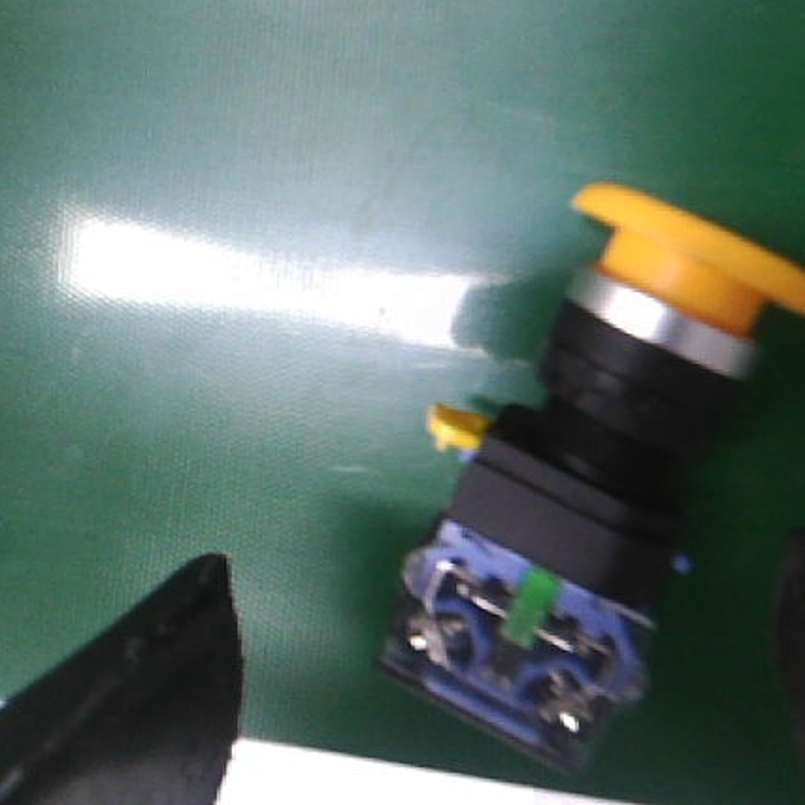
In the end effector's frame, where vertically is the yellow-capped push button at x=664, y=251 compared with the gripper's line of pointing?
up: 4.2 cm
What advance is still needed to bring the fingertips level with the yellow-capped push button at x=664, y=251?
2.1 cm
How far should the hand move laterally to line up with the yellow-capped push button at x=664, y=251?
right: 2.0 cm
